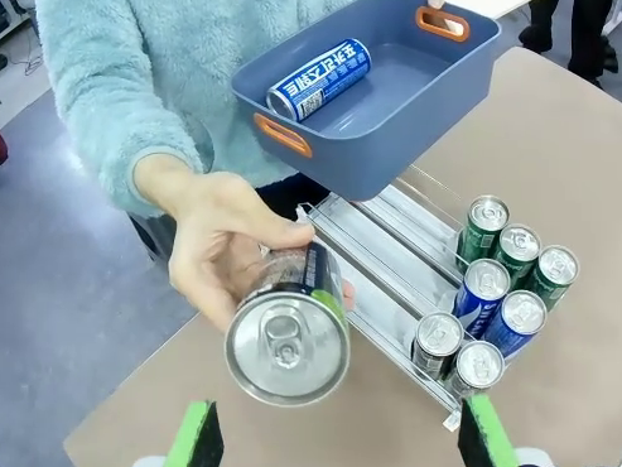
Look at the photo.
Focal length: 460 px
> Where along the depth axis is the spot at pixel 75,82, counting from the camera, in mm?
443mm
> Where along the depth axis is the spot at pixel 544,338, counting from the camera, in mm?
563mm
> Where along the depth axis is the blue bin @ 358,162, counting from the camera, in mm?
417mm
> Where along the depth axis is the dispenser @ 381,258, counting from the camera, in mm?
659mm
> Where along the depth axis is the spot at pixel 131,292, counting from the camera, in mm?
1698mm
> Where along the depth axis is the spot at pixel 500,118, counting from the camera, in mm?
787mm
